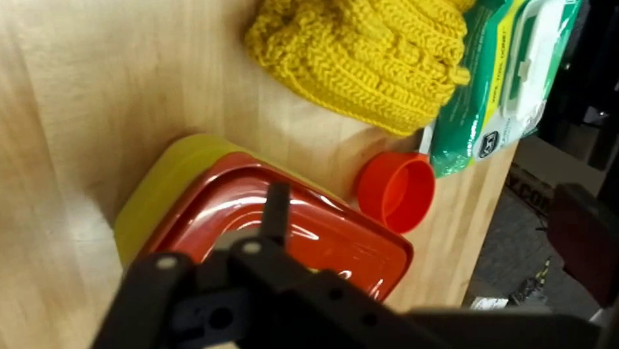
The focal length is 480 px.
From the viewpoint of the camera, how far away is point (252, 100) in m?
0.339

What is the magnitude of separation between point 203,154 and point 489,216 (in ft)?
1.559

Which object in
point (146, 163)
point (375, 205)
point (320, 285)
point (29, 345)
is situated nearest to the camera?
point (320, 285)

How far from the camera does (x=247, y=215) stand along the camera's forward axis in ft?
0.888

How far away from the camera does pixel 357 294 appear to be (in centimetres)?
9.3

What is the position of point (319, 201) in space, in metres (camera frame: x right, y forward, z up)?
(0.006, 0.302, -0.017)

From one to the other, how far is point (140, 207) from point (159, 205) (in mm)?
22

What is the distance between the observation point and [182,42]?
28.9 cm

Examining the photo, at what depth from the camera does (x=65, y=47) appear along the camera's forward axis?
256 mm

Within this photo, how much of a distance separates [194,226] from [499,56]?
28.3cm

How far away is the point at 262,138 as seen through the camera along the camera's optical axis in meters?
0.362

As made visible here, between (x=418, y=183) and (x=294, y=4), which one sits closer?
(x=294, y=4)

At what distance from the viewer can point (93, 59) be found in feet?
0.877

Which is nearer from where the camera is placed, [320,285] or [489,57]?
[320,285]

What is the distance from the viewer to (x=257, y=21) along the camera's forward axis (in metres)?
0.294

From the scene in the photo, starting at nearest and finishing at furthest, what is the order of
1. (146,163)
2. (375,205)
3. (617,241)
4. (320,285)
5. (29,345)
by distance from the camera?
(320,285) → (617,241) → (146,163) → (29,345) → (375,205)

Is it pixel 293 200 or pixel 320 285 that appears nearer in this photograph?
pixel 320 285

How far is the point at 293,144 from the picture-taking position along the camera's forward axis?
1.254 feet

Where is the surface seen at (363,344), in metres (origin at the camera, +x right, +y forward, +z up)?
(0.009, 0.080, -0.028)

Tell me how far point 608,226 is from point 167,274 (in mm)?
113

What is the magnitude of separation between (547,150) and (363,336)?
1916 millimetres

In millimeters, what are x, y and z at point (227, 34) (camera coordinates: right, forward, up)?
(-52, 302, 88)

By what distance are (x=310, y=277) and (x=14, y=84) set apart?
0.226 meters
